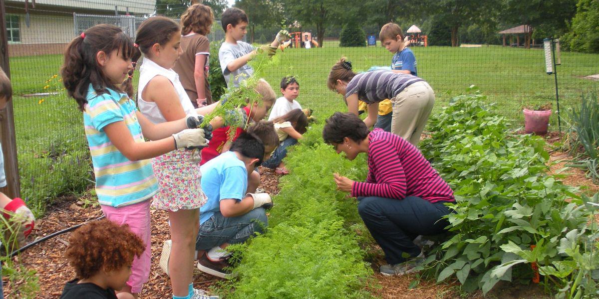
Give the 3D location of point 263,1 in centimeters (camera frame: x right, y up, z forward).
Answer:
(-267, 1090, 3684)

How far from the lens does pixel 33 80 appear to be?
6352 mm

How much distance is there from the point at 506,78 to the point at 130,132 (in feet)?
48.4

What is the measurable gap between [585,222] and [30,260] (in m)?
3.92

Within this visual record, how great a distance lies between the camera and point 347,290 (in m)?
2.88

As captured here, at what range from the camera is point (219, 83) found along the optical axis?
8.07 metres

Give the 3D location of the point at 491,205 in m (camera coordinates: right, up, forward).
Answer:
(1.20, -0.35, 3.11)

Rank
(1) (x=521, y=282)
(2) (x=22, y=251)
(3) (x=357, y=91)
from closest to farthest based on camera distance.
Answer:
1. (1) (x=521, y=282)
2. (2) (x=22, y=251)
3. (3) (x=357, y=91)

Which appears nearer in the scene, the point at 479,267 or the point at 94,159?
the point at 94,159

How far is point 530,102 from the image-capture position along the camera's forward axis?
33.4 feet

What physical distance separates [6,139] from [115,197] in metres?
1.99

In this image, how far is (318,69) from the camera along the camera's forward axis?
1565 centimetres

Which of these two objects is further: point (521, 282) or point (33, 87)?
point (33, 87)

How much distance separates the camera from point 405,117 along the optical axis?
478cm

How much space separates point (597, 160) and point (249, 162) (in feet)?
12.1

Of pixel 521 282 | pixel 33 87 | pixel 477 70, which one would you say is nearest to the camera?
pixel 521 282

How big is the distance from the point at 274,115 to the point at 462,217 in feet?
12.6

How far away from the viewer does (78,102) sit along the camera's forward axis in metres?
2.42

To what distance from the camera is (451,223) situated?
3.11 meters

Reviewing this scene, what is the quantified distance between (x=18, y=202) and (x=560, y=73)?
16.9 meters

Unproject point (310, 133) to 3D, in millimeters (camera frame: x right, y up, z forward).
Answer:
(129, 188, 5996)

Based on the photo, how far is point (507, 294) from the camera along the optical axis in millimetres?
3020

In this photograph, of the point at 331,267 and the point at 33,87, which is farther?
the point at 33,87
